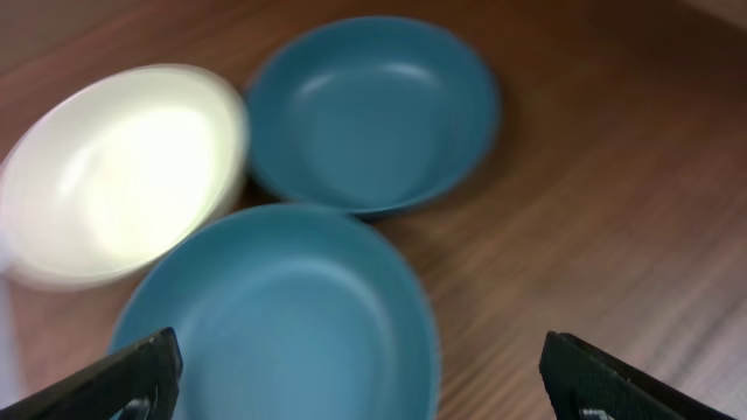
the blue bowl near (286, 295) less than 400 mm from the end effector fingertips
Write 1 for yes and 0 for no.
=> 1
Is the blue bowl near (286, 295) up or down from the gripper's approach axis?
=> down
